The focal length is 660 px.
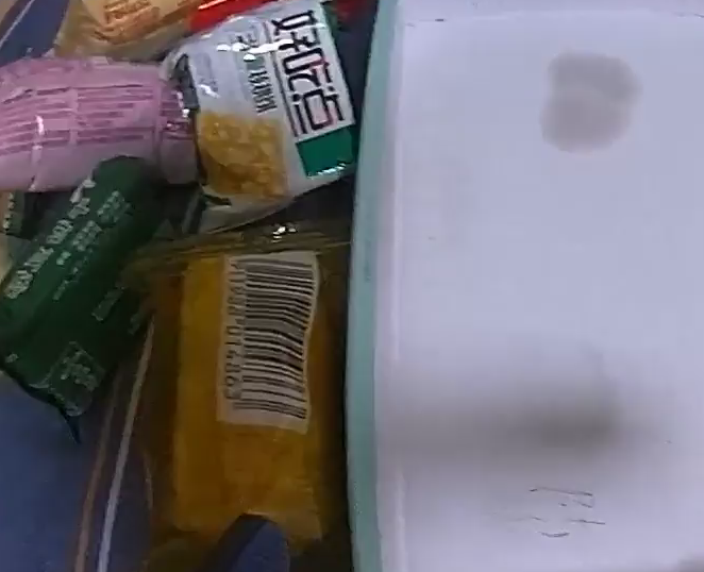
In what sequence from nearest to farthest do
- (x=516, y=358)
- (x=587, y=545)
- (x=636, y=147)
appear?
(x=587, y=545), (x=516, y=358), (x=636, y=147)

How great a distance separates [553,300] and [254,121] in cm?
10.8

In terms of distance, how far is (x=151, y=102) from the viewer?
0.21m

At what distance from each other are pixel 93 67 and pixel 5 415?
12.4 cm

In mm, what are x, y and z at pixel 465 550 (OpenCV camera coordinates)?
(27, 69, 159)

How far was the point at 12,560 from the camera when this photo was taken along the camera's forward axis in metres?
0.19

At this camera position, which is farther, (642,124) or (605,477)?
(642,124)

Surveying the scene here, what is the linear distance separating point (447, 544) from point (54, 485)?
134mm

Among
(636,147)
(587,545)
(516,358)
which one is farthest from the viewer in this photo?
(636,147)

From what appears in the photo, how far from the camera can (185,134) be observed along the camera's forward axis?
0.735 feet

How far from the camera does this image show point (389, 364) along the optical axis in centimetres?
18.5

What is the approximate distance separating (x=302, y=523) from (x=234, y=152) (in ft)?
0.38

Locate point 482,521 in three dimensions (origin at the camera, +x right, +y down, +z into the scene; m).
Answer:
(0.032, 0.062, 0.161)

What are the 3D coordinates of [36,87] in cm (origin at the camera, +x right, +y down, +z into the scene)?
(-10.8, -6.4, 19.2)

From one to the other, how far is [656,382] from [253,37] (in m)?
0.16

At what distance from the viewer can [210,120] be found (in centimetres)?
20.1

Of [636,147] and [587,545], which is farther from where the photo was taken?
[636,147]

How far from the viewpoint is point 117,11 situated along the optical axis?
0.699 ft

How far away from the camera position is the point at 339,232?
7.70 inches

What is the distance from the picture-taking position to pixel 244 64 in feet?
0.66

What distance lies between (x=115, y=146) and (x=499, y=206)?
13.0 cm

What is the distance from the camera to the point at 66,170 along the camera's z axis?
202 millimetres
